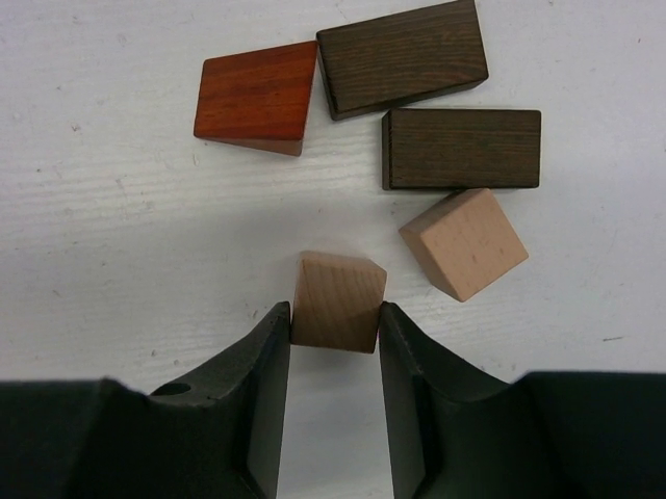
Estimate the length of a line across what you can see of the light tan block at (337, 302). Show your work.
Real span ≈ 2.9 cm
Edge pixels: (294, 296), (379, 308)
Span in pixels = √((379 − 294)² + (308 − 296)²) = 86 px
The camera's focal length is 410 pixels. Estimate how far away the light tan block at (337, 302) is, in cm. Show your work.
Distance = focal length × real span / span in pixels = 410 × 2.9 / 86 = 13.8 cm
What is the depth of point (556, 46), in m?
0.16
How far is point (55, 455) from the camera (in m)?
0.03
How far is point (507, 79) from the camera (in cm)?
16.2
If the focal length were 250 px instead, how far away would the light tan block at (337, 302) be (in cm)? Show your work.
Distance = focal length × real span / span in pixels = 250 × 2.9 / 86 = 8.4 cm
